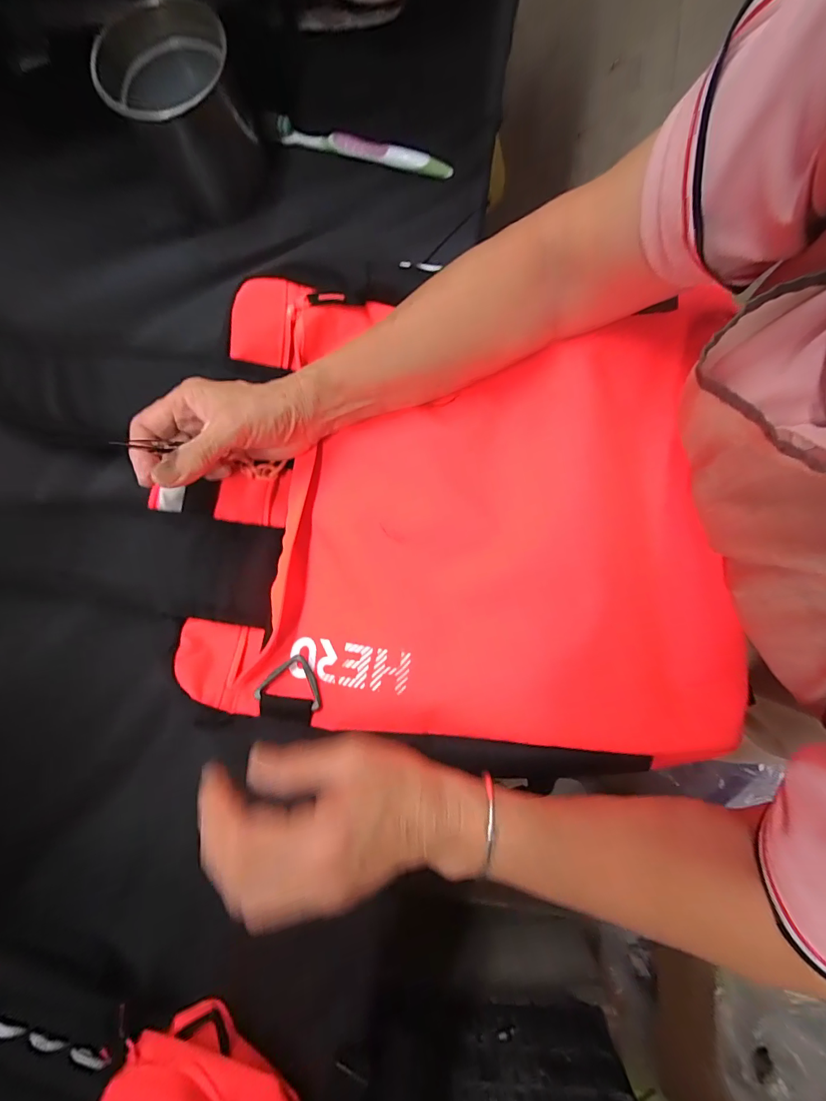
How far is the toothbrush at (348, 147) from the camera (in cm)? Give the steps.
Opposite edges: (269, 127), (453, 174)
Physical size across the line of sight ≈ 18.0 cm
Size in pixels = √((453 − 269)² + (174 − 127)²) = 190 px
Focal length ≈ 410 px
Depth = focal length × physical size ÷ size in pixels = 410 × 18.0 ÷ 190 = 38.8 cm
